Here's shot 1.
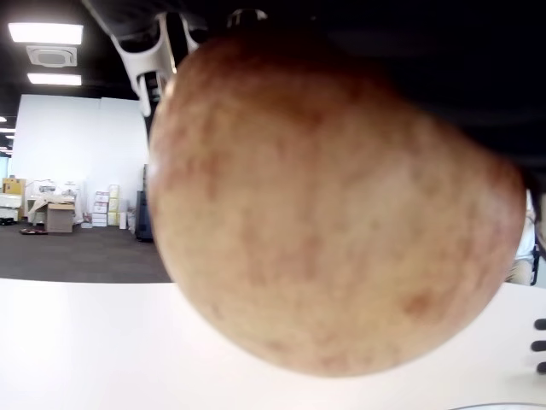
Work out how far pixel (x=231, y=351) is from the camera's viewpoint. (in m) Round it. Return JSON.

{"answer_m": 0.34}

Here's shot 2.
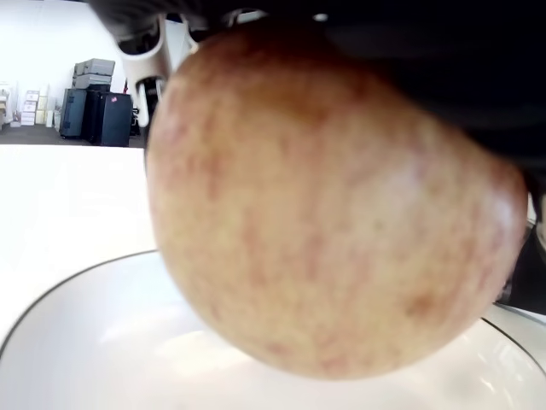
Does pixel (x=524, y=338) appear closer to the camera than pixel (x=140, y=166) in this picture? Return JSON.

{"answer": true}

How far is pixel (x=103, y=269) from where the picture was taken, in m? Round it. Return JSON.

{"answer_m": 0.12}

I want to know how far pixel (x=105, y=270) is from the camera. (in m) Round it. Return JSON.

{"answer_m": 0.12}

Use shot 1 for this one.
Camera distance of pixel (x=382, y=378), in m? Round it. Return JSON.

{"answer_m": 0.28}

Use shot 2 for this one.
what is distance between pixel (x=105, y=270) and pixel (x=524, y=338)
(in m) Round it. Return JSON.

{"answer_m": 0.26}

